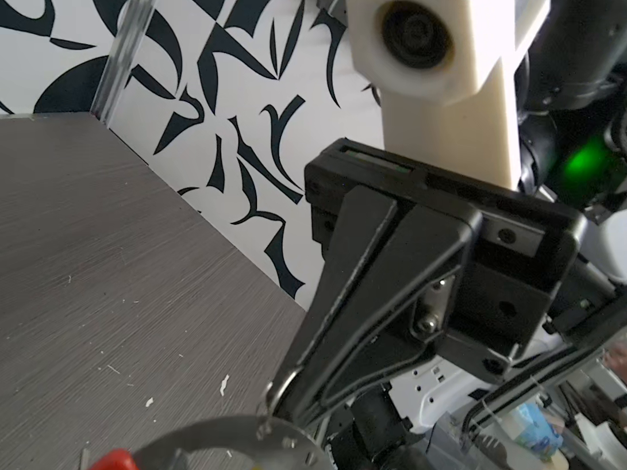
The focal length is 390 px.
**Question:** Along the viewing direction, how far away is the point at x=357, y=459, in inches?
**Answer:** 18.5 inches

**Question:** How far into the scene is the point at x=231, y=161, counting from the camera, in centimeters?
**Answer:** 82.1 centimeters

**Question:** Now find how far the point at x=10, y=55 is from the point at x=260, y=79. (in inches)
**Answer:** 16.6 inches

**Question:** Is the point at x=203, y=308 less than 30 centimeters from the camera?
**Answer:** No

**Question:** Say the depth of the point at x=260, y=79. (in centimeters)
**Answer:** 75.9 centimeters

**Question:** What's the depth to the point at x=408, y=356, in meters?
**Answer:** 0.150 meters

